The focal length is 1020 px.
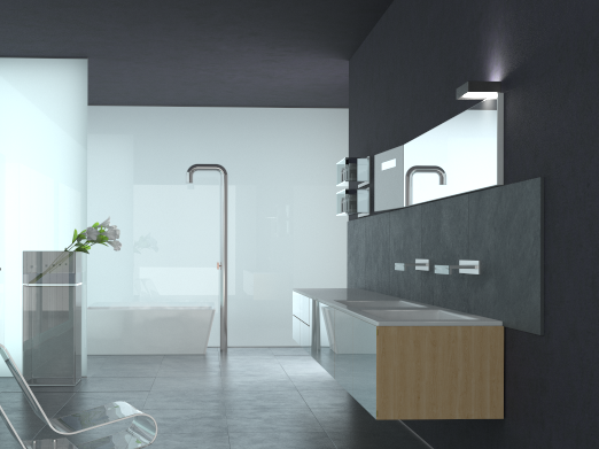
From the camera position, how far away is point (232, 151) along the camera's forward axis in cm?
1600

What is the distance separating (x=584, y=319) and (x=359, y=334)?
78.4 inches

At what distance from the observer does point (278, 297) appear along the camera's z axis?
630 inches

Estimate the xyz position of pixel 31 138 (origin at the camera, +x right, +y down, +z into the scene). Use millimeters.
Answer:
(-3165, -1016, 11952)

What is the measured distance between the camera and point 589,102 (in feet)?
15.1

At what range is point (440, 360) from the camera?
5.80m

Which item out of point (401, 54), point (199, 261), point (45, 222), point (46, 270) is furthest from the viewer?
point (199, 261)

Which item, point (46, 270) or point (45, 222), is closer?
point (46, 270)

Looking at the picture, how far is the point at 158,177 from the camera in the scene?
1589 cm

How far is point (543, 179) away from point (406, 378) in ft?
4.55

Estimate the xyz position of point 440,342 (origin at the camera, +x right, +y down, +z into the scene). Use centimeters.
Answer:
(80, 67, 580)

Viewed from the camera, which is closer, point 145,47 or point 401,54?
point 401,54

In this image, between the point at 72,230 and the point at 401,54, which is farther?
the point at 72,230

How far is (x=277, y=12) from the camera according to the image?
9.83 m

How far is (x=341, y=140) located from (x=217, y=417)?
7.87 metres

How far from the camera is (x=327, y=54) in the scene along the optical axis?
11.9 m

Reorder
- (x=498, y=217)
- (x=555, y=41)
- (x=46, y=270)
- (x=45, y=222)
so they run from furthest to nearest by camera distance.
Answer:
(x=45, y=222), (x=46, y=270), (x=498, y=217), (x=555, y=41)

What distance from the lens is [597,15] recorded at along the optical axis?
4.54 metres

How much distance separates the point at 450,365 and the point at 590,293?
4.58 ft

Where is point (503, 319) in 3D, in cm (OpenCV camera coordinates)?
(116, 54, 582)

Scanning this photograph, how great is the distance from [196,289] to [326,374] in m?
4.15

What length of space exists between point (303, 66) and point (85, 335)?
423 centimetres

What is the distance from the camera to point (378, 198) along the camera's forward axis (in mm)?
9477
